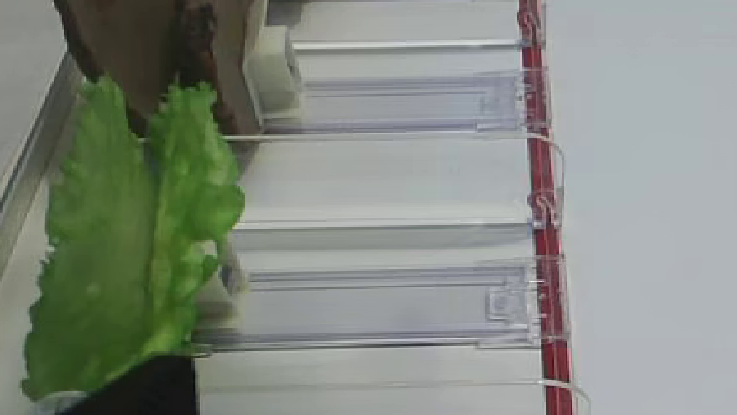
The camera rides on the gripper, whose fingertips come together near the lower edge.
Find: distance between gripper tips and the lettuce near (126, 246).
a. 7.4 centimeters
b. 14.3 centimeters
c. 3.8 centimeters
b
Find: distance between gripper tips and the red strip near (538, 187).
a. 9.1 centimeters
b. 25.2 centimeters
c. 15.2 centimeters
b
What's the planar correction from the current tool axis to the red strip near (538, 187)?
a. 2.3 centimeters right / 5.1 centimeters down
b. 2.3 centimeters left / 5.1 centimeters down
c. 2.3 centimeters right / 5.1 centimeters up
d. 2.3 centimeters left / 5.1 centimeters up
a
